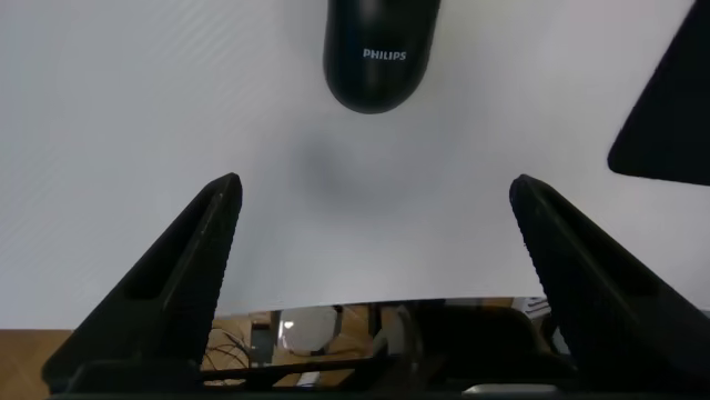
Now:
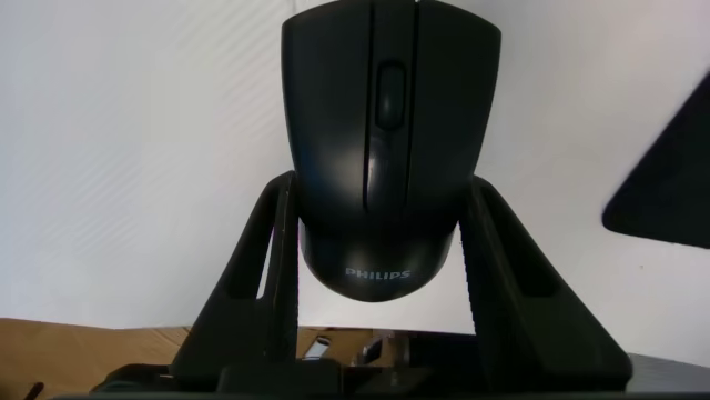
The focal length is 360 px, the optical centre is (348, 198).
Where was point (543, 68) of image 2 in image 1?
[553, 16]
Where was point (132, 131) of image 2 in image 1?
[168, 98]
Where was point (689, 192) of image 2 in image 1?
[680, 129]
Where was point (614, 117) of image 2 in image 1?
[614, 60]
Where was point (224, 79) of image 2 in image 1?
[265, 38]
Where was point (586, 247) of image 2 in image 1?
[596, 192]
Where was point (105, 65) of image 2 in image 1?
[146, 27]
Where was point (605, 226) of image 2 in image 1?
[610, 168]
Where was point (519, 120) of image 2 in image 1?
[535, 67]
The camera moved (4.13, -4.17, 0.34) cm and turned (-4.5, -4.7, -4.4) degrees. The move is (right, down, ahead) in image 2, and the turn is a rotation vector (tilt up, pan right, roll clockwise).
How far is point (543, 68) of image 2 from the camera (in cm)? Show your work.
Match in image 1: (553, 16)
Lens distortion: small
Corrected for the turn = (553, 16) rotated by (4.5, 4.7, 4.4) degrees = (621, -13)
Parallax in y = -13 - 68 = -81 px
Pixels from centre = -13 - 198 = -211 px
Depth = (focal length × move down - pixels from centre × move ahead) / parallax = (360 × (-4.17) - (-211) × 0.34) / (-81) = (-1501.2 - (-71.74)) / (-81) = -1429.46 / (-81) = 17.6 cm
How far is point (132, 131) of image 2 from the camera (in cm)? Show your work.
Match in image 1: (168, 98)
Lens distortion: small
Corrected for the turn = (168, 98) rotated by (4.5, 4.7, 4.4) degrees = (208, 59)
Parallax in x = 208 - 132 = 76 px
Pixels from centre = 208 - 348 = -140 px
Depth = (focal length × move right - pixels from centre × move ahead) / parallax = (360 × 4.13 - (-140) × 0.34) / 76 = (1486.8 - (-47.6)) / 76 = 1534.4 / 76 = 20.2 cm
